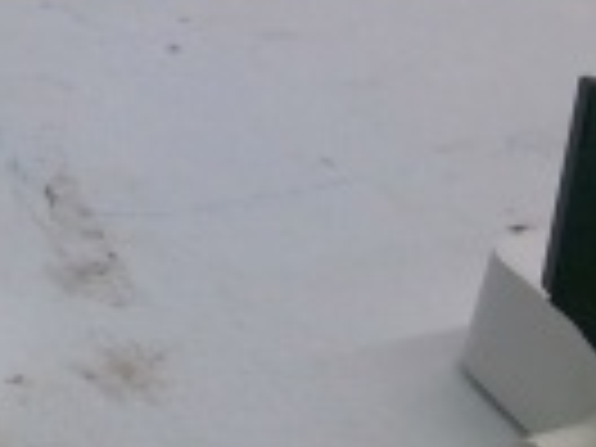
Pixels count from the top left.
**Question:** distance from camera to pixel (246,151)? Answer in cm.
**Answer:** 30.8 centimeters

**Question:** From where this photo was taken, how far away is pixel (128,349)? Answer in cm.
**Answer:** 21.5 centimeters

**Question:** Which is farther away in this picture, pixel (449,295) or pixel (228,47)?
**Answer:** pixel (228,47)

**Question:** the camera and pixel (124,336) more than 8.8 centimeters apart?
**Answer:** yes

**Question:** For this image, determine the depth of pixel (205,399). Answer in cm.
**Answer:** 20.6 centimeters

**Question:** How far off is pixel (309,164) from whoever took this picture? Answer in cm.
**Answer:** 30.6 centimeters

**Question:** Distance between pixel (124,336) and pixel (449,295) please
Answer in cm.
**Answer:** 8.2 centimeters

